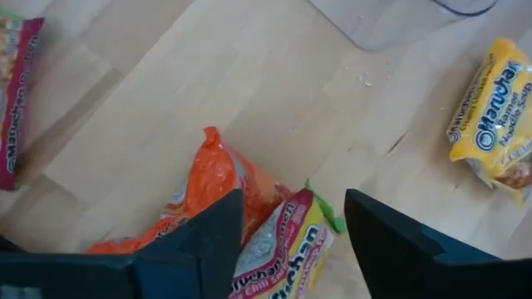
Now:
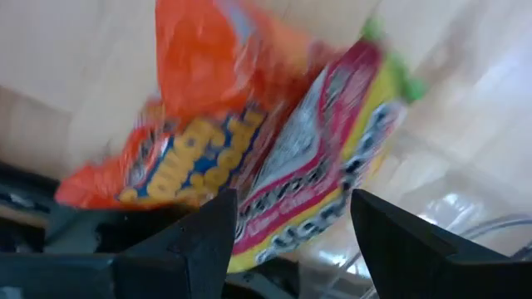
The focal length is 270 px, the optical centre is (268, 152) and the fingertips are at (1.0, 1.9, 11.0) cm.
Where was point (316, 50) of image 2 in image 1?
[278, 190]
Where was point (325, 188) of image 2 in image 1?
[278, 278]
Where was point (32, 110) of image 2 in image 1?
[61, 198]
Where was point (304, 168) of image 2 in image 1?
[264, 265]
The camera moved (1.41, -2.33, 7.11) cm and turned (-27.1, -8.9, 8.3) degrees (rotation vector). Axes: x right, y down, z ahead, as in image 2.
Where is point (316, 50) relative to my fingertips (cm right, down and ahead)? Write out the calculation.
Same point in image 1: (278, 190)
Lens distortion: small
Without the rotation = (278, 190) rotated by (27.1, 8.9, -8.3) degrees = (319, 53)
Disparity in x = 319 - 316 = 3 px, too small to triangulate
Estimated depth ~ 15.6 cm
Right of the camera = (x - centre x) * depth / focal length = (316 - 268) * 15.6 / 270 = 2.8 cm
Down from the camera = (y - centre y) * depth / focal length = (50 - 152) * 15.6 / 270 = -5.9 cm
From the fingertips = (right, down, depth) - fingertips = (2.8, -5.9, 15.6) - (1.0, 1.9, 11.0) = (1.8, -7.8, 4.6) cm
Between the fingers? no
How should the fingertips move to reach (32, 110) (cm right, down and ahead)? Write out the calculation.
Same point in image 1: (61, 198)
Lens distortion: small
Without the rotation = (61, 198) rotated by (27.1, 8.9, -8.3) degrees = (119, 94)
Disparity in x = 119 - 32 = 87 px
Pixels from centre = 119 - 268 = -149 px
Depth = (focal length * move right - pixels from centre * move ahead) / disparity = (270 * 1.41 - (-149) * 7.11) / 87 = (380.7 - (-1059.39)) / 87 = 1440.09 / 87 = 16.6 cm
Right of the camera ~ -14.7 cm
Down from the camera ~ -2.6 cm
From the fingertips = (right, down, depth) - fingertips = (-14.7, -2.6, 16.6) - (1.0, 1.9, 11.0) = (-15.7, -4.5, 5.6) cm
Between the fingers? no
